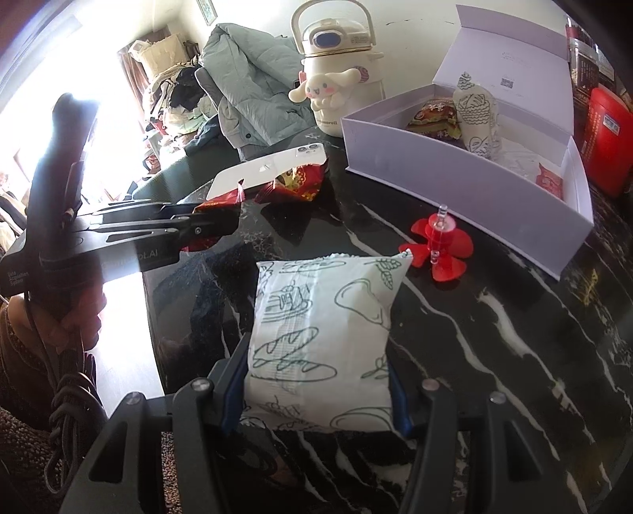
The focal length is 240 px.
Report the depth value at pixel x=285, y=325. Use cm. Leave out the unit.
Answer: 9.0
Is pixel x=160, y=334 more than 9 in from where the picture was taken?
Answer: No.
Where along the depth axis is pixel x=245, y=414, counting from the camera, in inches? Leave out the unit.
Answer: 3.4
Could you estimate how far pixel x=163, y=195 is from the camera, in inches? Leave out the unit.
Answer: 33.3
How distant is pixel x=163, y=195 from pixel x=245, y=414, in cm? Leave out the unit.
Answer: 104.7
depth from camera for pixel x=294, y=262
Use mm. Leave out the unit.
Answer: 121
